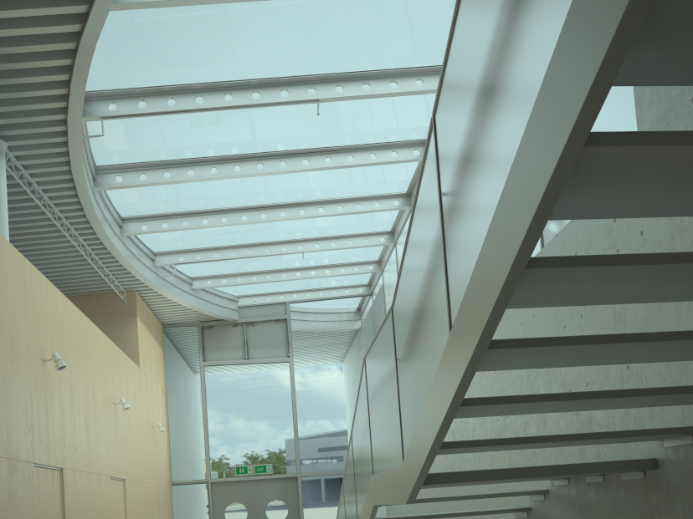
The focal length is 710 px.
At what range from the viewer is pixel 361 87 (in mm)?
8604

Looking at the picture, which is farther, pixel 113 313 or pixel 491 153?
pixel 113 313

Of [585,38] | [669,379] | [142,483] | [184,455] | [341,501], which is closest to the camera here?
[585,38]

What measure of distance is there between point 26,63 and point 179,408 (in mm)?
10079

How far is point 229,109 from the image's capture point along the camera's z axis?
8.38 m

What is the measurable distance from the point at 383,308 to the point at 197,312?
155 inches

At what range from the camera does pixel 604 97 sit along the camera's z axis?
1.78 meters

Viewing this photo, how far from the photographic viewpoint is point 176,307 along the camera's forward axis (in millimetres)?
14784

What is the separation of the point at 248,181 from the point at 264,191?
455 millimetres

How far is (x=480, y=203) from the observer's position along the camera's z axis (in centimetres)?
266

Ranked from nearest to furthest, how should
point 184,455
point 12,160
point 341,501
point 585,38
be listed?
point 585,38
point 12,160
point 341,501
point 184,455

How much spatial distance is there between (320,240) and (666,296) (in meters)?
10.8

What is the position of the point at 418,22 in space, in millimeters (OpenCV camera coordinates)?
(708, -2210, 7884)

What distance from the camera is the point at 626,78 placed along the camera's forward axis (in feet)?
6.56

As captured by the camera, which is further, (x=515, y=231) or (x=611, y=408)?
(x=611, y=408)

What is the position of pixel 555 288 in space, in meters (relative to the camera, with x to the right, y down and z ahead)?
(0.75, 0.10, 2.62)

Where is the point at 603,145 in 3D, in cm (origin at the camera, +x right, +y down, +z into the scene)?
(66, -28, 198)

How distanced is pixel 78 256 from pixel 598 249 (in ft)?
27.8

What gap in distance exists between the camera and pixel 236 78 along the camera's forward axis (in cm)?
832

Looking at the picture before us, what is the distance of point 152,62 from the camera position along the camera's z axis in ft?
25.8

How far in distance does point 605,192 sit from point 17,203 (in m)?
8.46

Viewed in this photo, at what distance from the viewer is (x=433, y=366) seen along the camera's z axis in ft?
11.2

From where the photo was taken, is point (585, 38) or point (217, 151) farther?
point (217, 151)
